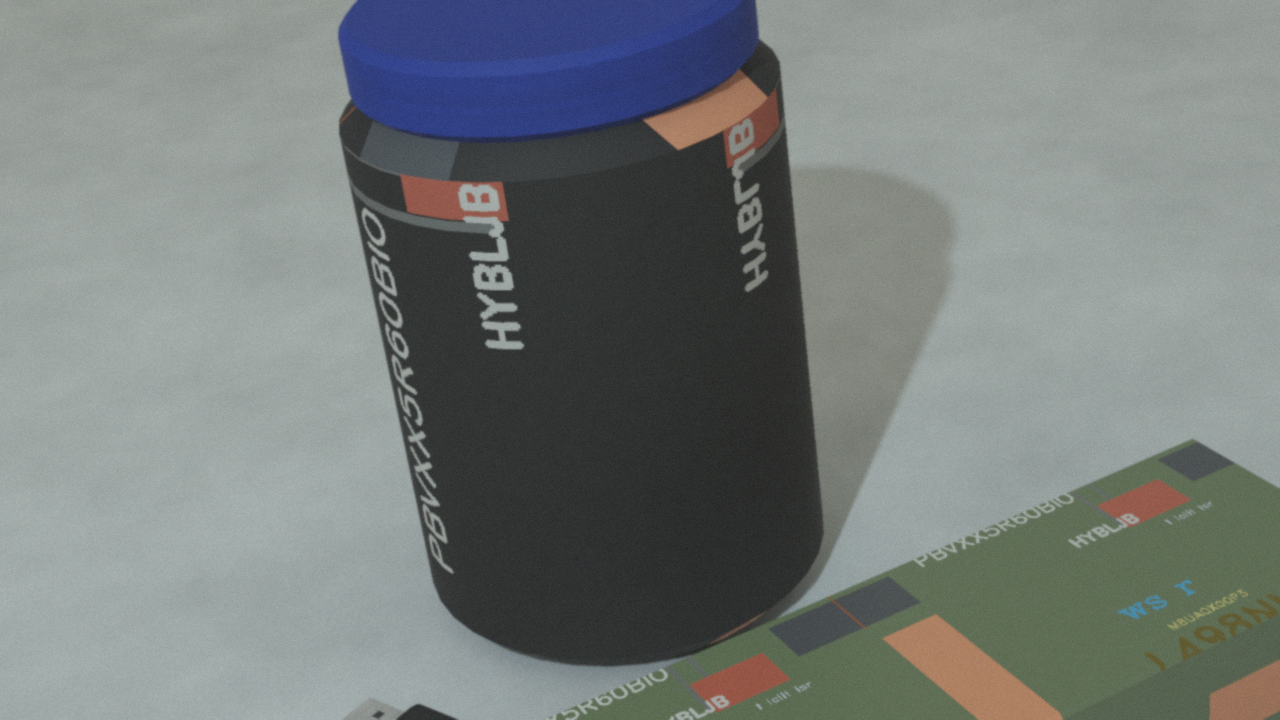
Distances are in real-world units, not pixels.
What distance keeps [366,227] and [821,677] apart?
0.393 ft

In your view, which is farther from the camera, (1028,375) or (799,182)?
(799,182)

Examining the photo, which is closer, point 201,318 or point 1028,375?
point 1028,375

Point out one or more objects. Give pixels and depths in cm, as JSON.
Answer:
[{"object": "jar", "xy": [588, 313], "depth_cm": 35.2}]

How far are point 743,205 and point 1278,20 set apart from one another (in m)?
0.37

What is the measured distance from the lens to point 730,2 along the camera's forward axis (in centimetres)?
35.1

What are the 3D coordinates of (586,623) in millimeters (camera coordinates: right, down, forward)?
(-10, 51, 385)

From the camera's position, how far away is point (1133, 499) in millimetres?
361

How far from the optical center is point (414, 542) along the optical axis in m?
0.45

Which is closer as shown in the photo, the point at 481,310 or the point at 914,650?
the point at 914,650

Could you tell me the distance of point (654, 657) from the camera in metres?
0.39

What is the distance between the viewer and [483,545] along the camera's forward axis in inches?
15.17

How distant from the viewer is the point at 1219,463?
1.208 feet

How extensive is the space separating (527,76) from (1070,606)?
12.8 centimetres

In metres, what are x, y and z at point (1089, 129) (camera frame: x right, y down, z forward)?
(0.137, -0.070, 0.603)

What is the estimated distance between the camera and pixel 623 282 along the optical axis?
0.35 m

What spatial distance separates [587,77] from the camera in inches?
13.22

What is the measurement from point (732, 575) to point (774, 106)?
92 mm
